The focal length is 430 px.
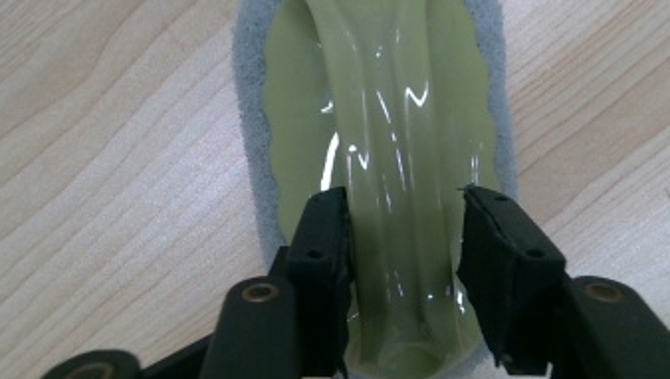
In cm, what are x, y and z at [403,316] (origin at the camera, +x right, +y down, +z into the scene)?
(1.5, 2.8, 9.3)

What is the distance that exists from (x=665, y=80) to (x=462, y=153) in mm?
91

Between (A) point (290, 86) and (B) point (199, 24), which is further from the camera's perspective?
(B) point (199, 24)

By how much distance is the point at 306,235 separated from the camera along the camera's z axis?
0.267ft

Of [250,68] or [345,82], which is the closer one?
[345,82]

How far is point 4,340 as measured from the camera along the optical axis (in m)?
0.16

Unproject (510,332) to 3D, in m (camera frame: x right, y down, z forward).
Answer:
(0.032, 0.026, 0.075)

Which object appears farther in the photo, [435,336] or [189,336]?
[189,336]

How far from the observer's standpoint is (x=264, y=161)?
0.14 metres

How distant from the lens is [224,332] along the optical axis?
0.06 metres

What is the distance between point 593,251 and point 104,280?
172mm

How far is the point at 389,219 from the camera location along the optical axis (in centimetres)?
9.2

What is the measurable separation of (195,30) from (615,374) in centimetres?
14.7

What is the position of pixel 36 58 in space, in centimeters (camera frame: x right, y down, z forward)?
(-10.0, -4.4, 15.1)

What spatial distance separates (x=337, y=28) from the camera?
0.09m

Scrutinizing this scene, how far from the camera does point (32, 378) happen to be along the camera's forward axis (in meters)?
0.16

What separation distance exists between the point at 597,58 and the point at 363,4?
3.67 inches

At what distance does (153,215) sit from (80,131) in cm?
3.7

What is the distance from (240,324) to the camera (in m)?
0.06

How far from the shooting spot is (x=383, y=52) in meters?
0.09

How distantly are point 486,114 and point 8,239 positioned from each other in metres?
0.17
